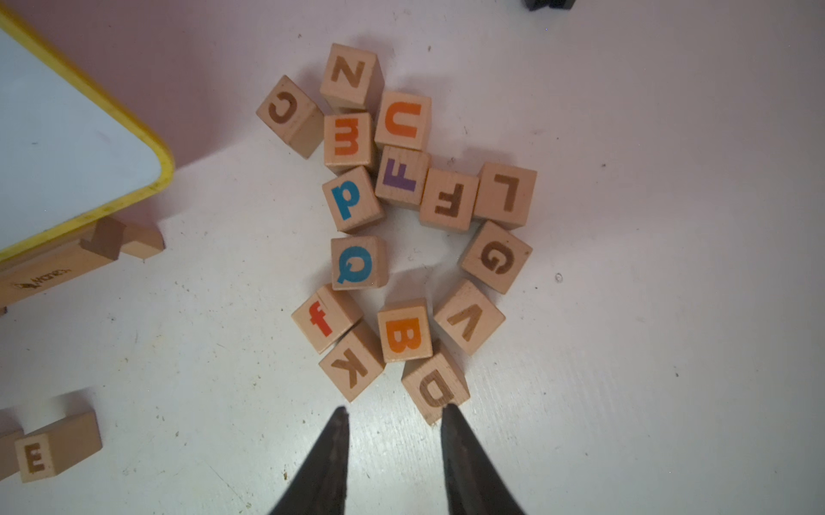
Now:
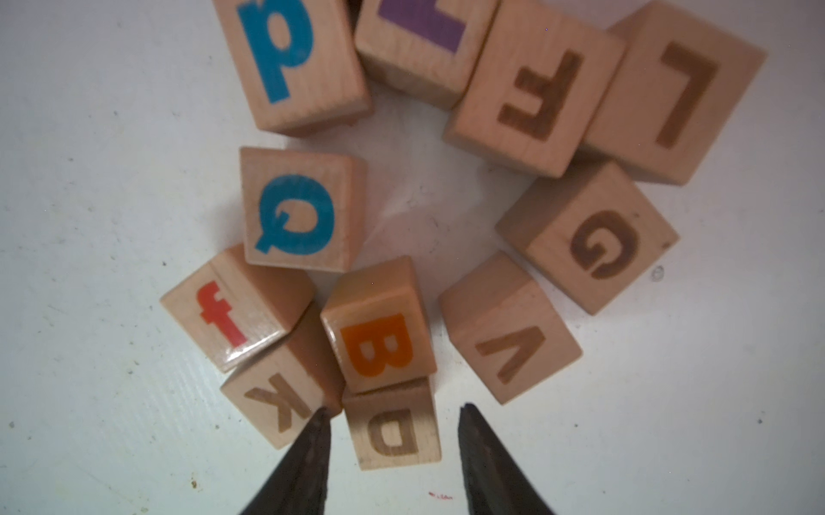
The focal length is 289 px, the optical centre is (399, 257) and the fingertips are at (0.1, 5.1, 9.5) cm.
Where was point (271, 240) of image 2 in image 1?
[344, 276]
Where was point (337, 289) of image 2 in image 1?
[379, 307]
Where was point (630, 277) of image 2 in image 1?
[515, 271]
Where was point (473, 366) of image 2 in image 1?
[448, 332]
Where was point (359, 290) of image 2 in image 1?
[388, 302]
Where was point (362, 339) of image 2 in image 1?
[395, 329]
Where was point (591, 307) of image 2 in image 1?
[501, 290]
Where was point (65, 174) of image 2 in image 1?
[239, 268]
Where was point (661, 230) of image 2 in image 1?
[522, 246]
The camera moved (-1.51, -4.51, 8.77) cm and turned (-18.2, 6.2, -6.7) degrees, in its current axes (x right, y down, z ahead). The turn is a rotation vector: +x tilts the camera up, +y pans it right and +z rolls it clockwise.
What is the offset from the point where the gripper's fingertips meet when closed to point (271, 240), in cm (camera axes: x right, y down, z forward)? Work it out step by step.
Same point in image 1: (344, 276)
Lens distortion: small
Corrected for the turn = (344, 276) rotated by (18.2, -6.2, 6.7) degrees = (312, 173)
Shift in y = 173 − 240 = -67 px
Pixels from centre = 173 − 257 = -84 px
Depth = (focal length × move down − pixels from centre × move ahead) / shift = (289 × (-4.51) − (-84) × 8.77) / (-67) = (-1303.39 − (-736.68)) / (-67) = -566.71 / (-67) = 8.5 cm
Right of the camera = (x − centre x) × depth / focal length = (271 − 399) × 8.5 / 289 = -3.8 cm
Down from the camera = (y − centre y) × depth / focal length = (240 − 257) × 8.5 / 289 = -0.5 cm
Offset = (right, down, depth) − fingertips = (-3.8, -0.5, 8.5) − (0.1, 5.1, 9.5) = (-3.9, -5.6, -1.0) cm
Would the fingertips close on that exact spot? no
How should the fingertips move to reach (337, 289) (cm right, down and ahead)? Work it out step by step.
Same point in image 1: (379, 307)
Lens distortion: small
Corrected for the turn = (379, 307) rotated by (18.2, -6.2, 6.7) degrees = (347, 210)
Shift in y = 210 − 289 = -79 px
Pixels from centre = 210 − 257 = -47 px
Depth = (focal length × move down − pixels from centre × move ahead) / shift = (289 × (-4.51) − (-47) × 8.77) / (-79) = (-1303.39 − (-412.19)) / (-79) = -891.2 / (-79) = 11.3 cm
Right of the camera = (x − centre x) × depth / focal length = (337 − 399) × 11.3 / 289 = -2.4 cm
Down from the camera = (y − centre y) × depth / focal length = (289 − 257) × 11.3 / 289 = 1.3 cm
Offset = (right, down, depth) − fingertips = (-2.4, 1.3, 11.3) − (0.1, 5.1, 9.5) = (-2.5, -3.8, 1.8) cm
Would the fingertips close on that exact spot? no
